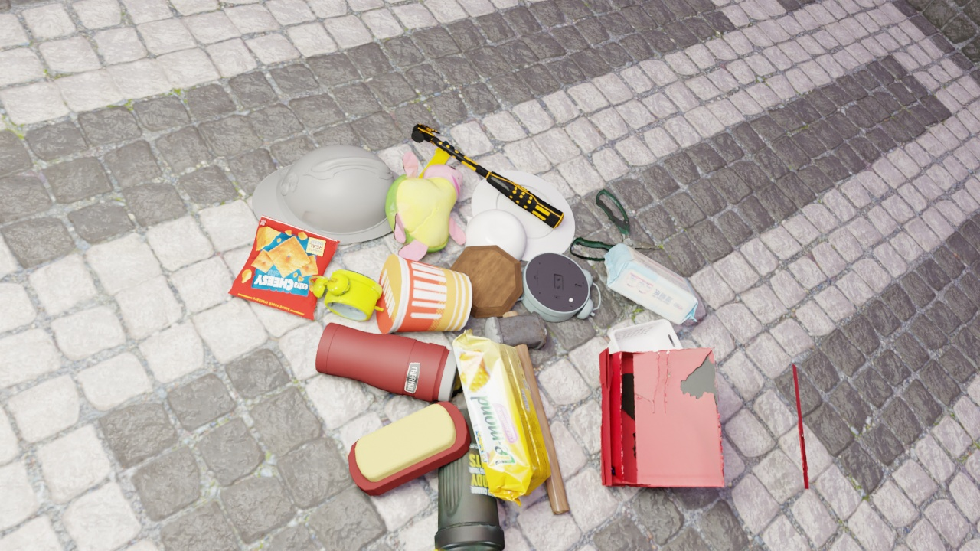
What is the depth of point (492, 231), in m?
1.216
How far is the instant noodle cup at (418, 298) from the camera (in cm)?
110.9
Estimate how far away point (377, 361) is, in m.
0.999
